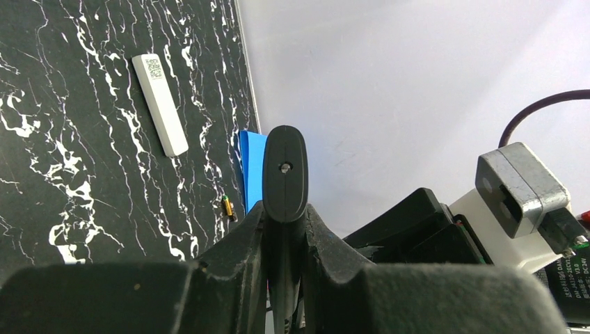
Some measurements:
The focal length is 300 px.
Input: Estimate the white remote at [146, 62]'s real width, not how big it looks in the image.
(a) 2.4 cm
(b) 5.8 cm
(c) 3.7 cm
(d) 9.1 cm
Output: (c) 3.7 cm
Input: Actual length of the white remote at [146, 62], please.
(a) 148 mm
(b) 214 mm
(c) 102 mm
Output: (a) 148 mm
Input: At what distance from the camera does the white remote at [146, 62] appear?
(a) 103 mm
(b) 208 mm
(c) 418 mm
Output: (c) 418 mm
